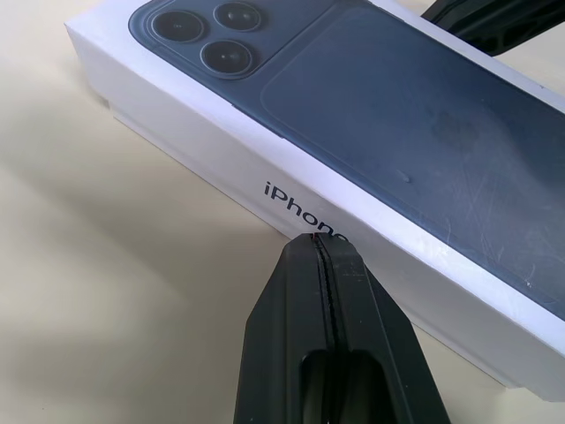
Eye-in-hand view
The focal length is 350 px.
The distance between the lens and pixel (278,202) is 96 millimeters.
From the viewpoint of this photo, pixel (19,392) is 83 millimeters away.
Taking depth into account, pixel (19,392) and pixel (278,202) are 78 millimeters apart.
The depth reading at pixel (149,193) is 113 millimeters.
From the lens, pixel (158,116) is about 97 millimeters away.
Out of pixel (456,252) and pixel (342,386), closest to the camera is pixel (342,386).
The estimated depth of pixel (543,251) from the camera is 87 millimeters.
